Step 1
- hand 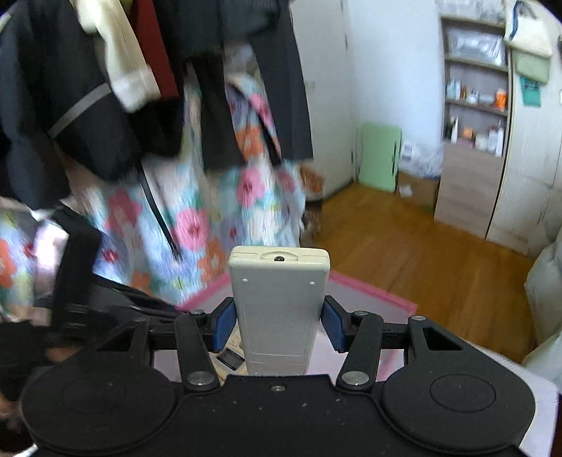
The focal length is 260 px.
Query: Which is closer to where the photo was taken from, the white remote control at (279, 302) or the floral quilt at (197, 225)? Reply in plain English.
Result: Comparing the white remote control at (279, 302) with the floral quilt at (197, 225), the nearer to the camera is the white remote control.
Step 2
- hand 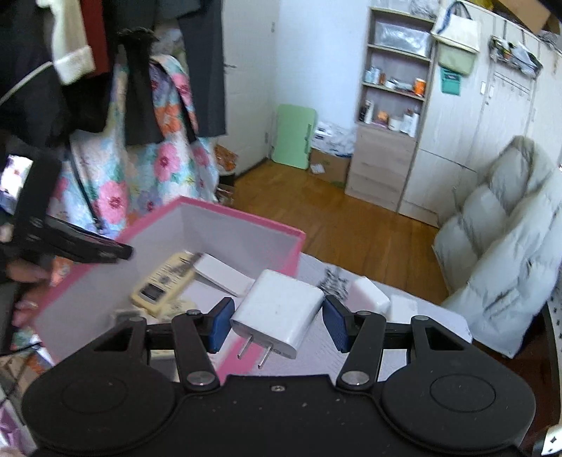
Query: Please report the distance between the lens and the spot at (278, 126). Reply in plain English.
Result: The distance between the lens and the spot at (278, 126) is 233.4 cm.
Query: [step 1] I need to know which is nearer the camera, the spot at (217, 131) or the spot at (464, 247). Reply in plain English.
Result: For the spot at (217, 131) versus the spot at (464, 247), closer to the camera is the spot at (217, 131).
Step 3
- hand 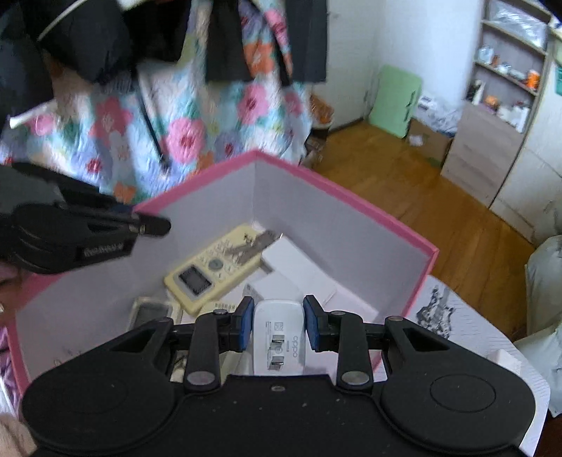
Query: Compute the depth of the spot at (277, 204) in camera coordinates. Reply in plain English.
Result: From where the picture was taken, the spot at (277, 204) is about 28.4 cm away.
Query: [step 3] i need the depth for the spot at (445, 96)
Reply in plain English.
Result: The depth of the spot at (445, 96) is 144.0 cm.
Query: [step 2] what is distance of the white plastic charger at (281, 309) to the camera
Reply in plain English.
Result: The camera is separated from the white plastic charger at (281, 309) by 12.0 cm.
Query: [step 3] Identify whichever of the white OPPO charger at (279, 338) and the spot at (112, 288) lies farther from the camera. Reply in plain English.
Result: For the white OPPO charger at (279, 338) versus the spot at (112, 288), the deeper object is the spot at (112, 288).
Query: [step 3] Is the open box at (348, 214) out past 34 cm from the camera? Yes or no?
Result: no
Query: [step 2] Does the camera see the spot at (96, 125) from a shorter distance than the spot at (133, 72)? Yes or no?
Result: yes
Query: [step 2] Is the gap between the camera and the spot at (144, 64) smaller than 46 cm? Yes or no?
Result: no
